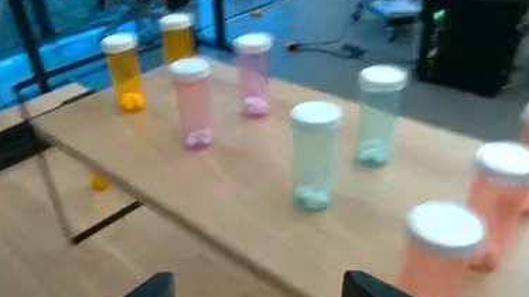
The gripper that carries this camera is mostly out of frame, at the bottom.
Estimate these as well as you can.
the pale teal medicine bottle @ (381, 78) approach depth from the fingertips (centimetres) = 19.4
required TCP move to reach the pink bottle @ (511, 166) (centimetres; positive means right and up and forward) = (11.5, 0.4, 9.7)
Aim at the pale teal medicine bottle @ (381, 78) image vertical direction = up
